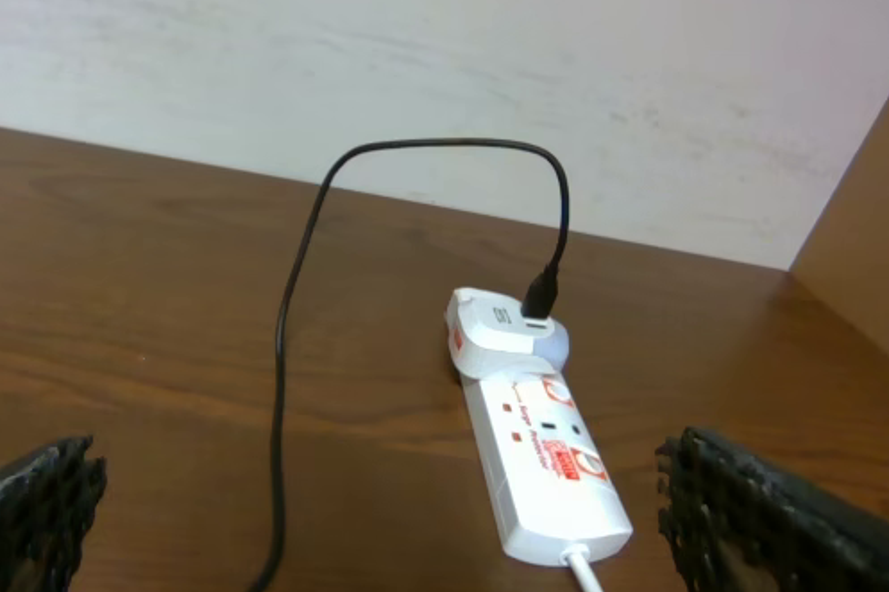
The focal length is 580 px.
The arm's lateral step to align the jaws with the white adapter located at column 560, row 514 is 9.1 cm right.
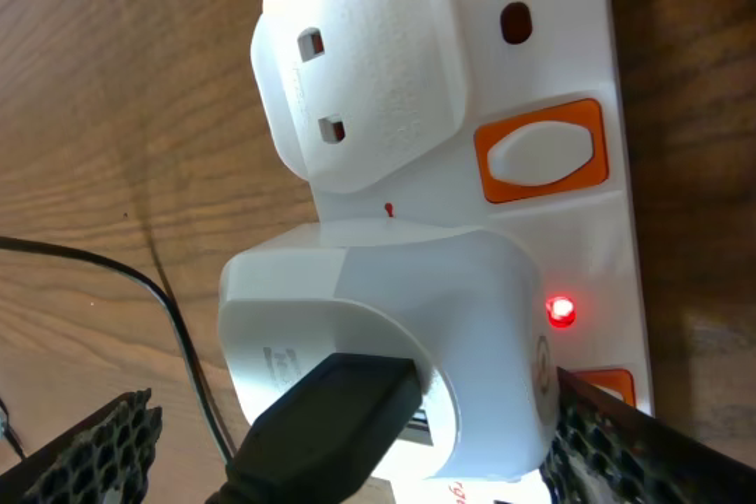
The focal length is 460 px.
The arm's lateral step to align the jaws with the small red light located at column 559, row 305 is 4.7 cm right.
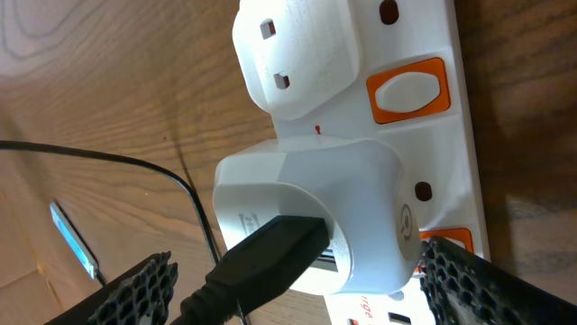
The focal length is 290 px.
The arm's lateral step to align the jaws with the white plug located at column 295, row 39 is 0.3 cm right.
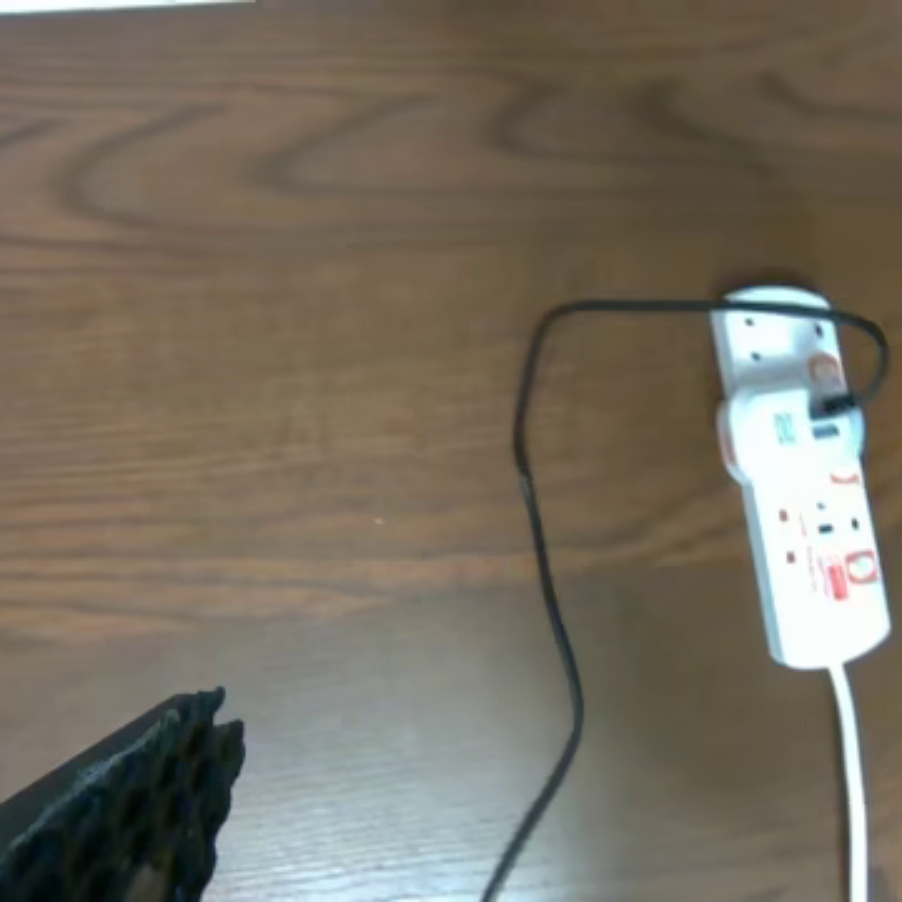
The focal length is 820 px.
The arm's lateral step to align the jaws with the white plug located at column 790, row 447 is 10.9 cm right.
